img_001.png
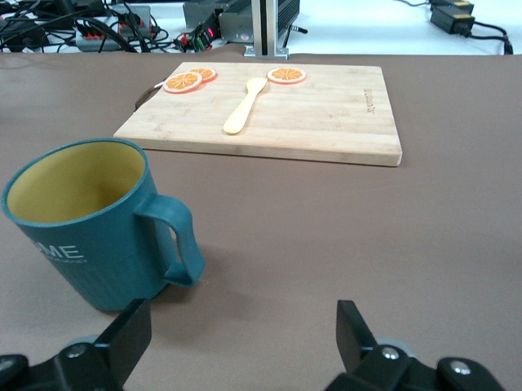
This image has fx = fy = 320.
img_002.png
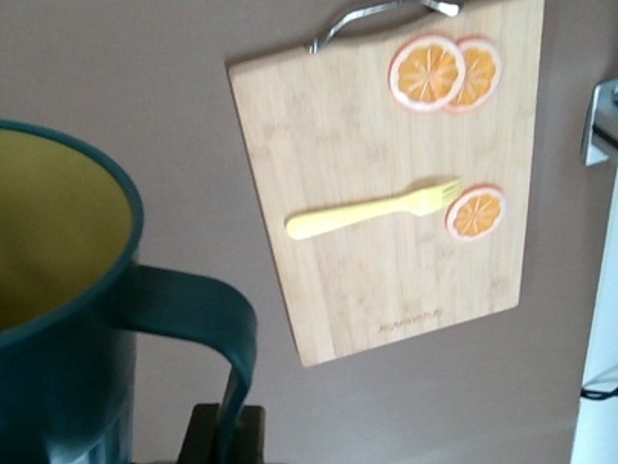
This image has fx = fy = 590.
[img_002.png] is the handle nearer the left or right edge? right
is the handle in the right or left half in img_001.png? left
